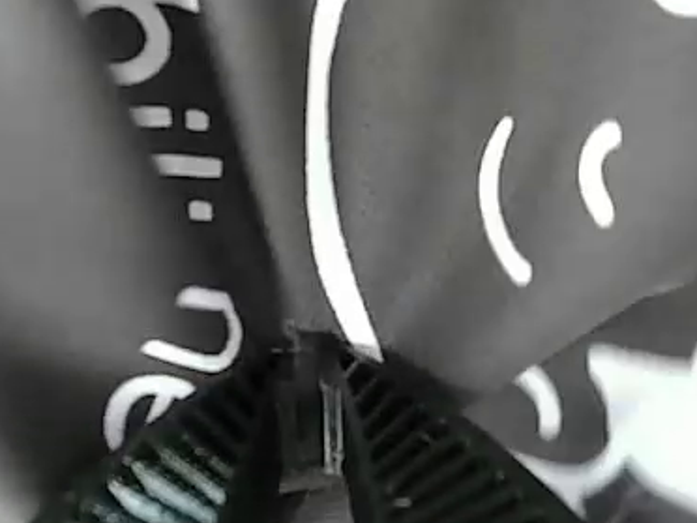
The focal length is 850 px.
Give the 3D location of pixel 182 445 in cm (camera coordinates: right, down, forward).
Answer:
(-2.0, 2.2, 10.3)

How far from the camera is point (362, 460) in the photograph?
0.337ft

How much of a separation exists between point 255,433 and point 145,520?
1.8cm

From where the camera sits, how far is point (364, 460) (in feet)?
0.336

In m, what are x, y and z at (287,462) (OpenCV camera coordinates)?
(-0.008, 0.028, 0.121)

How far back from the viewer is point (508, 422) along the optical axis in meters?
0.127

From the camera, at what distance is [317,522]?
0.416ft

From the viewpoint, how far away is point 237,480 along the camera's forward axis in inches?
3.87

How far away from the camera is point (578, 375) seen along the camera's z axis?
0.405 ft

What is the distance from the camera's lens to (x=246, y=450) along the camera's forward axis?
10.3 centimetres

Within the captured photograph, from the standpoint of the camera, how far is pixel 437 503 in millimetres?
94

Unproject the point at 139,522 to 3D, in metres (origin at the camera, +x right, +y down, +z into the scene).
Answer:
(-0.022, 0.027, 0.092)

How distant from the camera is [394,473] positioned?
0.100 m
